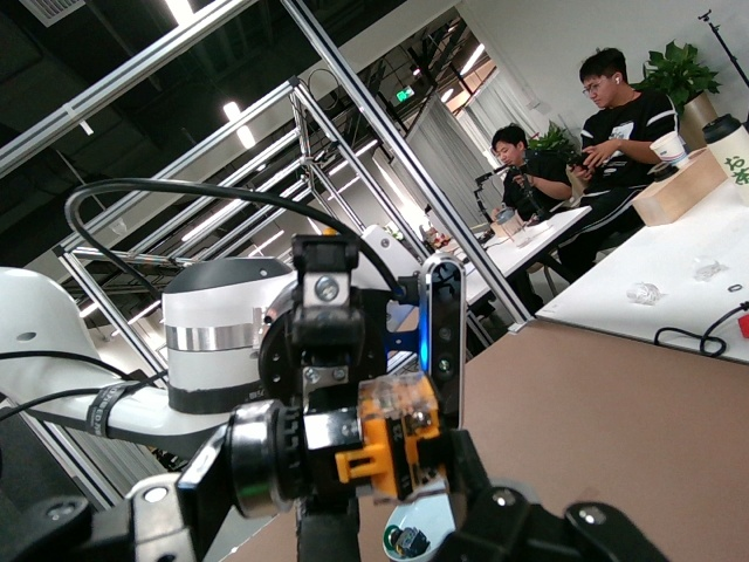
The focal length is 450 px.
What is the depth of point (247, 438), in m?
0.138
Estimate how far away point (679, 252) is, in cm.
105.6
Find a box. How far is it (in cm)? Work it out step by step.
Pixel: (670, 198)
Edge pixels: (669, 177), (691, 206)
Apparent span = sqrt((691 - 669)^2 + (206 - 177)^2) = 36 px
Actual span: about 10.0 cm
Distance from the camera = focal length * actual span / apparent span = 450 * 10.0 / 36 = 125.0 cm
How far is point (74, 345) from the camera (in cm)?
41.2
